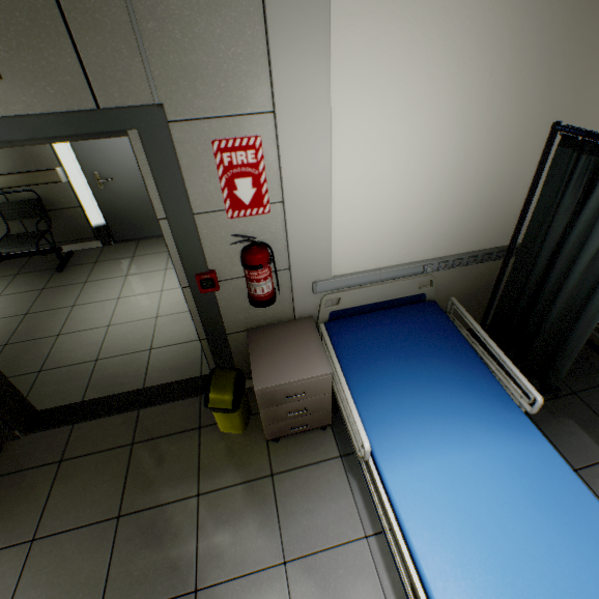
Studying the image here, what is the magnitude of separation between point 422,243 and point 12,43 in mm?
2410

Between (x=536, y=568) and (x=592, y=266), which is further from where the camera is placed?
(x=592, y=266)

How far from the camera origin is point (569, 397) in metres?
2.64

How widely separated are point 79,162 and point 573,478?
5.78 m

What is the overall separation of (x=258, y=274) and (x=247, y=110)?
891mm

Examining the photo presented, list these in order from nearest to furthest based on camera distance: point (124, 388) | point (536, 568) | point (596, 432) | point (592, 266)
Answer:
point (536, 568)
point (592, 266)
point (596, 432)
point (124, 388)

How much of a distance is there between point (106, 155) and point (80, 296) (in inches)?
74.7

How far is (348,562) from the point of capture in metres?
1.95

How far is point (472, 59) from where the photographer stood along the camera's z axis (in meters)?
1.72

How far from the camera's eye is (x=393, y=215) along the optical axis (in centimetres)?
221

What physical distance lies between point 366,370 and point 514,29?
82.9 inches

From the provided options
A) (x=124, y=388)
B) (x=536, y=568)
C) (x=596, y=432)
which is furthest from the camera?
(x=124, y=388)

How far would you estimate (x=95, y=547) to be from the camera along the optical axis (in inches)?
83.2

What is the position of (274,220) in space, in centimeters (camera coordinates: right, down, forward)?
(-16, -50, 206)

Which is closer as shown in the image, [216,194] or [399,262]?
[216,194]

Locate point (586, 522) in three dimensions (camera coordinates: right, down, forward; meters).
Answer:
(1.33, 1.03, 1.52)

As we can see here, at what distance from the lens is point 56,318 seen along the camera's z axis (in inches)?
152

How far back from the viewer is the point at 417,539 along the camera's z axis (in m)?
1.53

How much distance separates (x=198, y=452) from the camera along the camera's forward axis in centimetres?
253

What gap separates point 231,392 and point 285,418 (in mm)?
417

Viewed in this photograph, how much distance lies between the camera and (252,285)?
211 cm

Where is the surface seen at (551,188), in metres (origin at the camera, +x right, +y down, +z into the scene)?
(1.66, -0.74, 2.10)

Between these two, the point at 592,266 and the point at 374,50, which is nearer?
the point at 374,50
